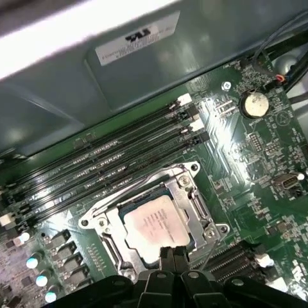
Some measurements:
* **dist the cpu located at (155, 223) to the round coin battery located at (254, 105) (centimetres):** 12.1
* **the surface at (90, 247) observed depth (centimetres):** 19.6
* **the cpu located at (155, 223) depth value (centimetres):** 19.2
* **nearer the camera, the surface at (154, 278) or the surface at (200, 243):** surface at (154, 278)
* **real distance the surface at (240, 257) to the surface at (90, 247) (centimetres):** 11.9
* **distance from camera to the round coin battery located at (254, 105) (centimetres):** 20.1
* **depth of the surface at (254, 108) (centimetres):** 20.1
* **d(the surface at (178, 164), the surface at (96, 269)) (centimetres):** 10.4
